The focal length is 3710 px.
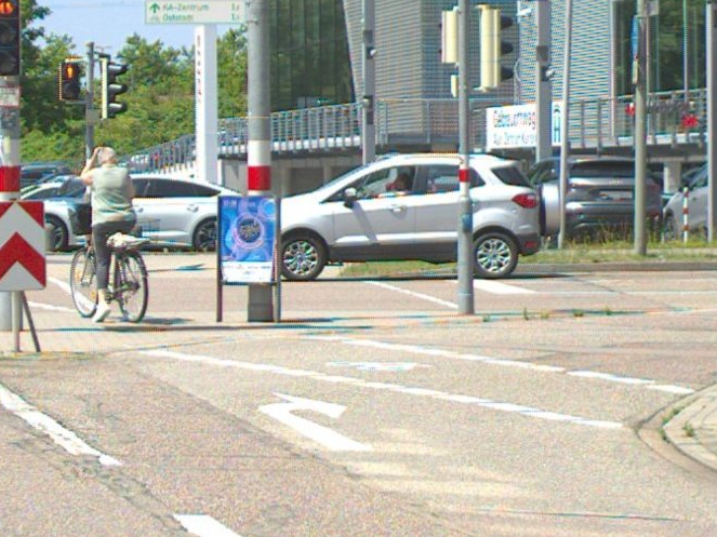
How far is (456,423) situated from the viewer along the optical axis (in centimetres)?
2356

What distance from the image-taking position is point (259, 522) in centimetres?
1653

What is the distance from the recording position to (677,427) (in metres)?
23.6

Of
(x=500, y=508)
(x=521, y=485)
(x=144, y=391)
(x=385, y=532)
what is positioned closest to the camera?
(x=385, y=532)

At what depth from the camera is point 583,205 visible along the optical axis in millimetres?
48621

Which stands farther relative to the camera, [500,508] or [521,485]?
[521,485]

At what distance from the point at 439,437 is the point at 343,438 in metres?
0.60

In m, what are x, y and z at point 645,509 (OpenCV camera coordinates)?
(1.42, 1.19, 18.39)

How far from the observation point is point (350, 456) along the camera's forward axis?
827 inches

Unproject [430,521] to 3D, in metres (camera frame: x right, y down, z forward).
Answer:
(0.33, 1.14, 16.86)

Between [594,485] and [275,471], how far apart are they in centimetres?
169

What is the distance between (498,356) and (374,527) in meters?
13.7

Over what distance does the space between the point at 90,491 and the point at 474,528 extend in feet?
7.95

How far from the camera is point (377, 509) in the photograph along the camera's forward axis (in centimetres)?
1742

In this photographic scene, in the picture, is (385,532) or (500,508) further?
(500,508)

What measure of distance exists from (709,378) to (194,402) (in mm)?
5377

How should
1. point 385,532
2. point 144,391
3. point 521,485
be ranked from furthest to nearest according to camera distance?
point 144,391 > point 521,485 > point 385,532

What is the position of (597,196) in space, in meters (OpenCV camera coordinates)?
(3.14, -0.95, 48.77)

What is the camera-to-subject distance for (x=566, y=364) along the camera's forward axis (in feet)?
96.3

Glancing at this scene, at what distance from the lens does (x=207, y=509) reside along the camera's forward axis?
17050 millimetres

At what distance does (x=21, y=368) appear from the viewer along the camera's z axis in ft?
91.6

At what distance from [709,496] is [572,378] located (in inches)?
340
